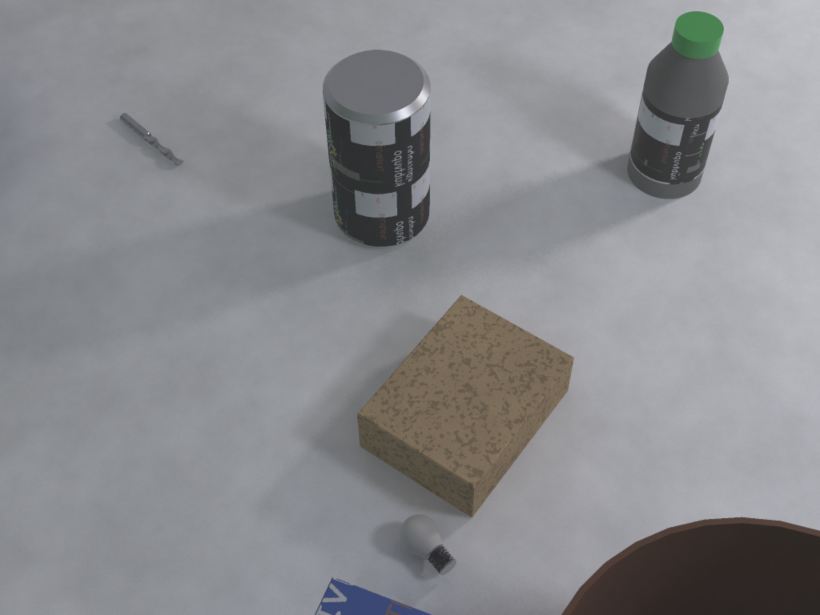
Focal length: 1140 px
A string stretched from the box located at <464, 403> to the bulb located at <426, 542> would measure 8 cm.
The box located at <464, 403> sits 65 cm from the camera.
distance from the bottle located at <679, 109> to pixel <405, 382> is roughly 25 cm
